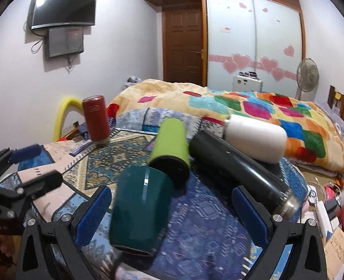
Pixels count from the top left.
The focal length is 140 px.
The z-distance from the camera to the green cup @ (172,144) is 22.1 centimeters.
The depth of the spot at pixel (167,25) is 215.6 centimeters.
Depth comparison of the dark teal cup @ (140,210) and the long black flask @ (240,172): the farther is the long black flask.
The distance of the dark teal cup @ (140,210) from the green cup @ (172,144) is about 12.0 centimeters.
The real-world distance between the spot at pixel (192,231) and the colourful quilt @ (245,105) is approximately 69.9 centimeters.
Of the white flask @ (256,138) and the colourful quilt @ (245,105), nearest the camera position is the white flask.
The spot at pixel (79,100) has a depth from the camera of 116.7 centimeters.
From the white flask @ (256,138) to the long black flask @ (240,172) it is 10.9 centimeters.
